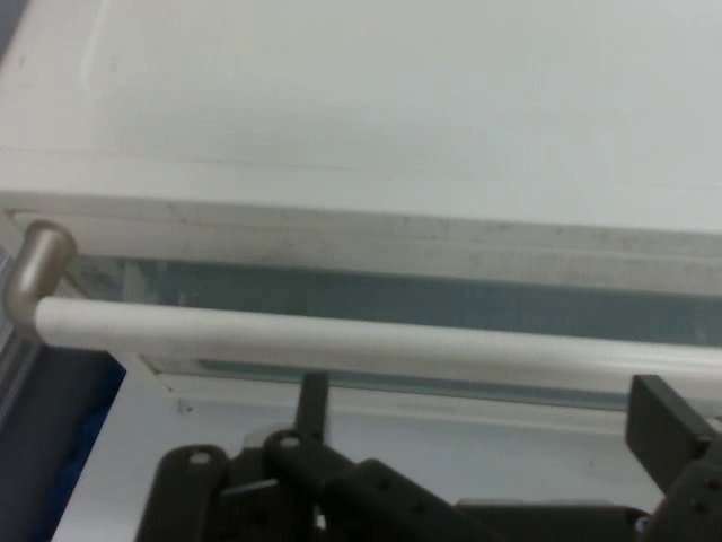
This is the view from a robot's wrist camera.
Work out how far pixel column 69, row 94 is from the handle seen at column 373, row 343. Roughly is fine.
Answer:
0.19 metres.
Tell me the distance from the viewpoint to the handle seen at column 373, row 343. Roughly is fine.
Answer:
0.28 metres.
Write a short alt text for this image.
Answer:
Black gripper near a long white bar
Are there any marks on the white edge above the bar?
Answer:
Yes, it has faint greyish smudges and small specks.
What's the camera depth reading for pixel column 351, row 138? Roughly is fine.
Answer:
0.31 metres.
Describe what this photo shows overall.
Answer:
A close, slightly blurry view looks down at a white surface and the front of what seems to be a white appliance or cabinet. A long white bar with a metallic end piece runs across the front, and black gripper fingers reach in from the bottom.
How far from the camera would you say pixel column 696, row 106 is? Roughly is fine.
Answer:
0.31 metres.
